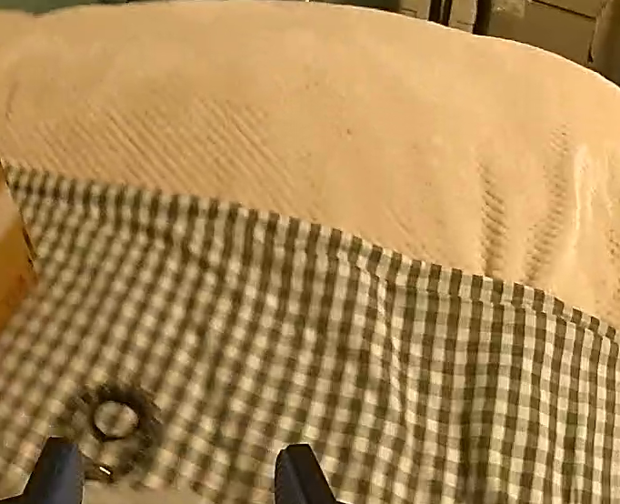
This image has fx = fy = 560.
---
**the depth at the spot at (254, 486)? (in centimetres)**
34.0

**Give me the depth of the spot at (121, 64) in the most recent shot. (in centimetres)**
59.2

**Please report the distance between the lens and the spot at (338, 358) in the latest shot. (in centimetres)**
41.5

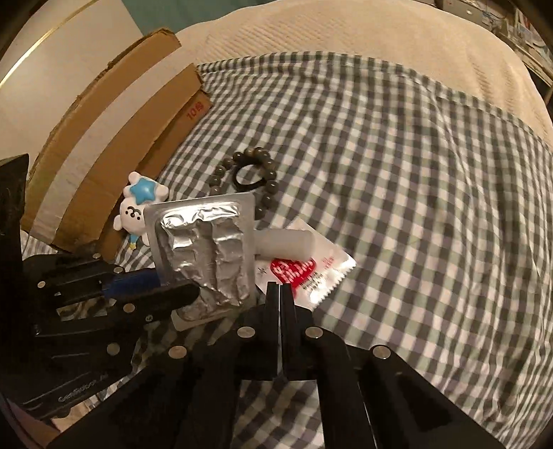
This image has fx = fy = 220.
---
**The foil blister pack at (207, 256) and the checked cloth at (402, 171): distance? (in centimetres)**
16.6

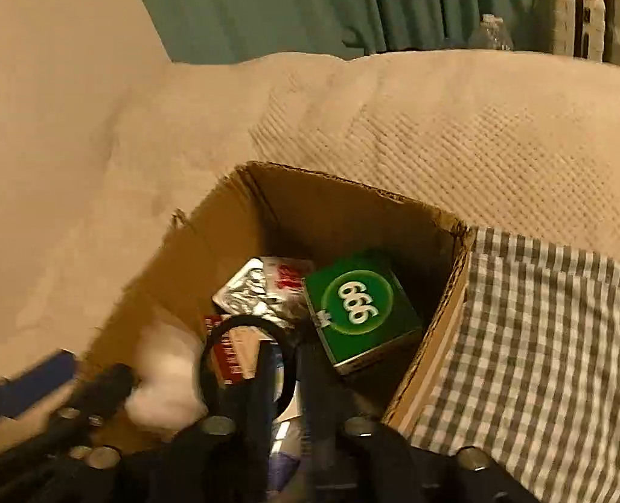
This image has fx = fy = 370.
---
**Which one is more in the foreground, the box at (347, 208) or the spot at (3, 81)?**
box at (347, 208)

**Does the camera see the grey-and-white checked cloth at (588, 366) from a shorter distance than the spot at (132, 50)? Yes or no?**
Yes

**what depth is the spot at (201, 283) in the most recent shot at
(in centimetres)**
35.7

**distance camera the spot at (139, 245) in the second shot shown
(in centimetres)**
20.4

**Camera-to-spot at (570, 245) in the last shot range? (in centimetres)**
33.8

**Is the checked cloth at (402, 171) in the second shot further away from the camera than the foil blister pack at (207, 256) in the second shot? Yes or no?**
Yes

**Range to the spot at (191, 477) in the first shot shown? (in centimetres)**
34.6

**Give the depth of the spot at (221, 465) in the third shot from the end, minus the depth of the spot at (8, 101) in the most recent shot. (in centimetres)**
-17.1

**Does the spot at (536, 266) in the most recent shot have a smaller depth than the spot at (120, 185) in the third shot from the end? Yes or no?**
Yes

